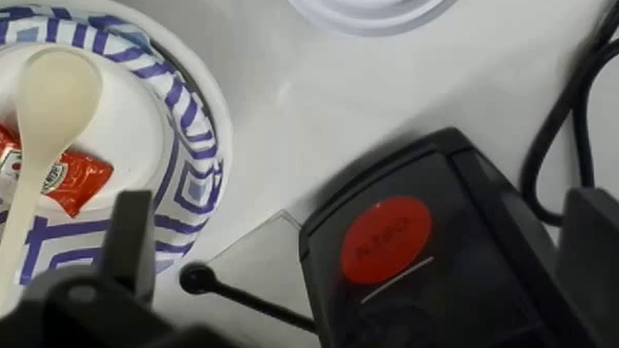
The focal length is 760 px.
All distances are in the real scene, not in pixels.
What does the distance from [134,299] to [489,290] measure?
0.733 feet

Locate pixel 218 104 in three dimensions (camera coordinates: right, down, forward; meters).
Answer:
(-0.041, -0.032, 0.342)

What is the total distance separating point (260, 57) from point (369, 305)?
0.133m

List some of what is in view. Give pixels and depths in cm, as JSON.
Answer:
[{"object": "red packet", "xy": [85, 179], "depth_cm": 36.5}, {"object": "spoon", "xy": [59, 92], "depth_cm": 33.1}]

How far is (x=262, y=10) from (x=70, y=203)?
13.6 centimetres

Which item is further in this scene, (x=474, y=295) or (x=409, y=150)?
(x=409, y=150)

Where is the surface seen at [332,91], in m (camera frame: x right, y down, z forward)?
(0.012, -0.044, 0.404)

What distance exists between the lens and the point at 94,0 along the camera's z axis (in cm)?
30.2

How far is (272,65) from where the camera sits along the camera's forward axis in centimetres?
39.0

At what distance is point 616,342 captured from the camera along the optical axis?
0.147m

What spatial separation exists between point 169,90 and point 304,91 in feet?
0.359

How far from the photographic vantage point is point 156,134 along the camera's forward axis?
359 millimetres

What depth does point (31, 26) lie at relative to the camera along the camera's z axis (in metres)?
0.286

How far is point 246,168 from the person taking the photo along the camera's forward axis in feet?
1.391

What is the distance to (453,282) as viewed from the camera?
328 millimetres

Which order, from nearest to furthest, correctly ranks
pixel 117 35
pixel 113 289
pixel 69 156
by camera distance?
1. pixel 113 289
2. pixel 117 35
3. pixel 69 156

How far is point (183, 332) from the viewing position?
0.326 feet
